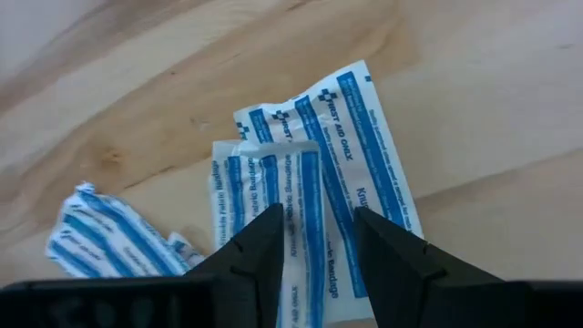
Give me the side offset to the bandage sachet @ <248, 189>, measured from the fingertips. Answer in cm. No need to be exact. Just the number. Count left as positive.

3

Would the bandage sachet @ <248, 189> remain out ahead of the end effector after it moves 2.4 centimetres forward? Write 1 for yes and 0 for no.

0

